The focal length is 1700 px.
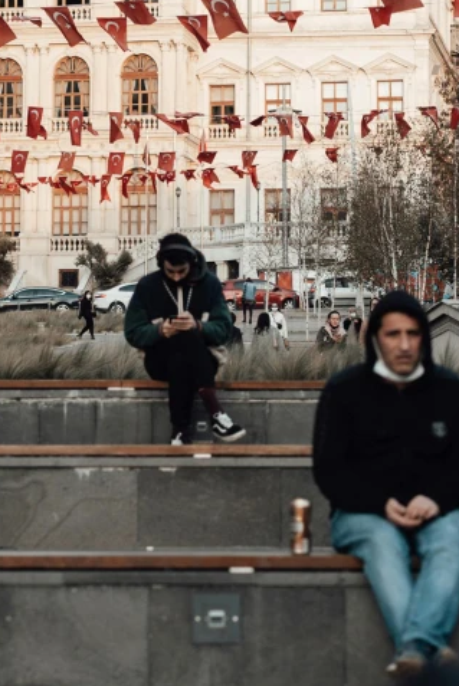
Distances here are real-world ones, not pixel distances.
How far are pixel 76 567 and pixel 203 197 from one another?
69.6 m

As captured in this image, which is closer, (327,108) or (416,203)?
(416,203)

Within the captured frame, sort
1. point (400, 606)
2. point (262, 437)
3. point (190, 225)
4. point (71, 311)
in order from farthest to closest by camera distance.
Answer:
1. point (190, 225)
2. point (71, 311)
3. point (262, 437)
4. point (400, 606)

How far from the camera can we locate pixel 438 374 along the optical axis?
6134 millimetres

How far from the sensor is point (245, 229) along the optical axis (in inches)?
2744

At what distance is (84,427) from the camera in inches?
396

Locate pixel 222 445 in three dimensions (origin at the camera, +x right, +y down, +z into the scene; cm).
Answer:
(-4, 49, 820)

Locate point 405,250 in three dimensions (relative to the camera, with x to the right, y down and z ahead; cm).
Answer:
(463, -243, 4483)

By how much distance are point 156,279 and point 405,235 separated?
3567 centimetres

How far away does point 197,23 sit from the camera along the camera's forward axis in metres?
35.0

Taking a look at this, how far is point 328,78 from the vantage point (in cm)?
7788

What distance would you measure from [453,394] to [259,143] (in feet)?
230

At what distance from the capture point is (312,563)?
604 centimetres

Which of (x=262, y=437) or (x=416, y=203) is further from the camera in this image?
(x=416, y=203)

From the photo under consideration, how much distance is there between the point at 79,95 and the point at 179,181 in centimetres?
712

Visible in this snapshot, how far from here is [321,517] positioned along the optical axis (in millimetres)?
8090

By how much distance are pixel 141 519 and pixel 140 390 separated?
224 cm

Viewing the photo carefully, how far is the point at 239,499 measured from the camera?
785 centimetres

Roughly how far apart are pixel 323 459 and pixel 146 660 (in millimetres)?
952

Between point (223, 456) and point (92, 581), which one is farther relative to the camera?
point (223, 456)

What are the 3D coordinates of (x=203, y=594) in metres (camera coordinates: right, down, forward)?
(-0.09, 0.89, 6.08)

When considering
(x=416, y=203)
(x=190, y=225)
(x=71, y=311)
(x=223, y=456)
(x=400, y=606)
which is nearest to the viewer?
(x=400, y=606)

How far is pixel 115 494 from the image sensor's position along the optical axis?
7.77 metres
